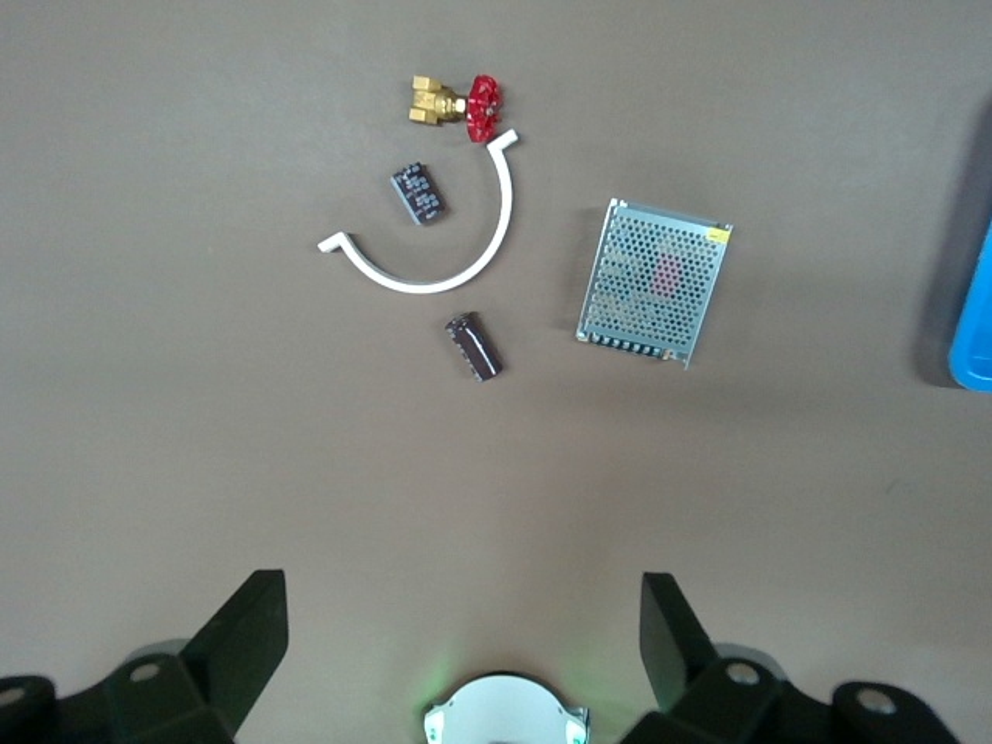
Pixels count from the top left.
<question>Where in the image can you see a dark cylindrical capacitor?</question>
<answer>(475,344)</answer>
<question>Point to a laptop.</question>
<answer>I don't see a laptop.</answer>
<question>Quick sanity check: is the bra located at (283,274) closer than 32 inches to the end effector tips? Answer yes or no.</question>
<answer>I can't see the bra here.</answer>
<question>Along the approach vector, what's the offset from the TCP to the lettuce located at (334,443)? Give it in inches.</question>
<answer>No lettuce in view, so I can't say.</answer>
